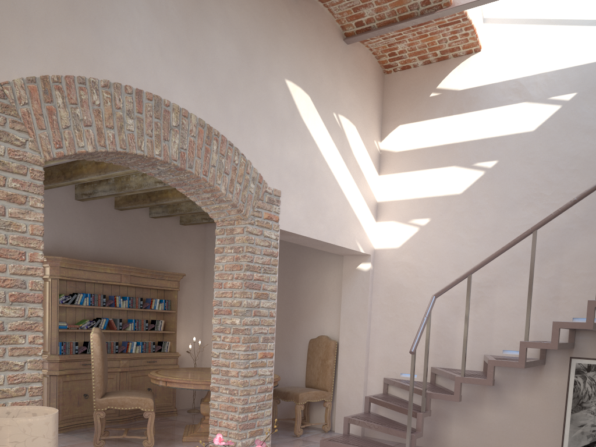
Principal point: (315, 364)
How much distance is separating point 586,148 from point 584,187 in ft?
1.22

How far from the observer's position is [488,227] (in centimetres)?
567

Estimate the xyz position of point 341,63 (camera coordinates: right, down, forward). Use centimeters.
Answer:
(27, -315, 551)

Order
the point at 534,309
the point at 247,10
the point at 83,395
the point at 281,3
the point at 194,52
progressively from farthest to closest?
the point at 83,395 > the point at 534,309 > the point at 281,3 > the point at 247,10 > the point at 194,52

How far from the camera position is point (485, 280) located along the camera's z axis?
5.71 meters

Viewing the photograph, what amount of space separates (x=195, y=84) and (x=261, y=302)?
1777 millimetres

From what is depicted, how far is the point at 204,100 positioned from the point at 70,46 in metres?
1.07

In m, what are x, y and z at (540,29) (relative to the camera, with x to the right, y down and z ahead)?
(2.26, -3.37, 5.31)

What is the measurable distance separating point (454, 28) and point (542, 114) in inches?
50.2

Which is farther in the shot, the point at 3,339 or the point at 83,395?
the point at 83,395

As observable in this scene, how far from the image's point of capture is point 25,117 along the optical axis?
2933 millimetres

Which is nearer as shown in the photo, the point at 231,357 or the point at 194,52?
the point at 194,52

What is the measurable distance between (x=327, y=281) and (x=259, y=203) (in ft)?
7.71

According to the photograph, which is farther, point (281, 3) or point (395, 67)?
point (395, 67)

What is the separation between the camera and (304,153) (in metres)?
5.11

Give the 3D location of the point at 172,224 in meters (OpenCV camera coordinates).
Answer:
(-2.03, -1.99, 7.48)

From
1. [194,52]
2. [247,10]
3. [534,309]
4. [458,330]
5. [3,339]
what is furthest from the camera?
[458,330]

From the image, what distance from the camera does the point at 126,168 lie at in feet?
16.0

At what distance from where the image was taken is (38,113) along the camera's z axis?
2.99 meters

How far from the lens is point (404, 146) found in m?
6.17

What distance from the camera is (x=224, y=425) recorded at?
4.75 m

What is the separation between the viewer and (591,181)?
201 inches

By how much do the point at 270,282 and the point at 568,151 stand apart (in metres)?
3.23
